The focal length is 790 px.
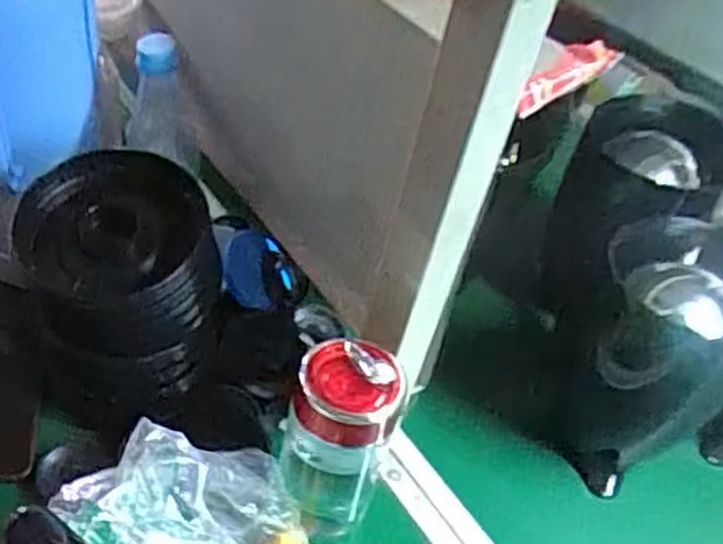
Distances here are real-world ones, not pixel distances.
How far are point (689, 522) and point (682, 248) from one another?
0.732 ft

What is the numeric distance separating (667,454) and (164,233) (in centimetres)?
45.9

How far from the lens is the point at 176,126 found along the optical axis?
0.900 m

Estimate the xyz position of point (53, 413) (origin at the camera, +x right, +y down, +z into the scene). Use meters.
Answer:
(-0.251, 0.114, 0.607)

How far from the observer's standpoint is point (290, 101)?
0.752m

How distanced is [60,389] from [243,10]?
34.6cm

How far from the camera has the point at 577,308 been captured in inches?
32.97

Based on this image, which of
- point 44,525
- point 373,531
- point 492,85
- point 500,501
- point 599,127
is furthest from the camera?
point 599,127

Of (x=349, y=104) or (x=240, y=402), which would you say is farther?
(x=349, y=104)

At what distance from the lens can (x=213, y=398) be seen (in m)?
0.639

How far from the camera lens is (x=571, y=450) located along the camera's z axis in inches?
27.75

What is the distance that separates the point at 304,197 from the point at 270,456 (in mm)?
350

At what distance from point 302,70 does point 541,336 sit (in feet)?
1.197

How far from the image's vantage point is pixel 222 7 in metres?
0.706

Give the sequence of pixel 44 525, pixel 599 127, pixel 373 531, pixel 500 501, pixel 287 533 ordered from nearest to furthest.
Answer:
1. pixel 44 525
2. pixel 287 533
3. pixel 373 531
4. pixel 500 501
5. pixel 599 127

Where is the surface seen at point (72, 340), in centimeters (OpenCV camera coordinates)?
(-22.0, 5.1, 57.5)

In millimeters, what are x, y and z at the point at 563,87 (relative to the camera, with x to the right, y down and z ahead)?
(106, -98, 484)

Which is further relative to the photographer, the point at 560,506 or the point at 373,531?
the point at 560,506

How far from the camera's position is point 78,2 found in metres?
0.579

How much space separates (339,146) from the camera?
2.529ft

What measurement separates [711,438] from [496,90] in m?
0.437

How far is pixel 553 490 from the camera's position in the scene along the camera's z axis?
2.275 ft

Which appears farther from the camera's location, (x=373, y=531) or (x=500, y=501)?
(x=500, y=501)
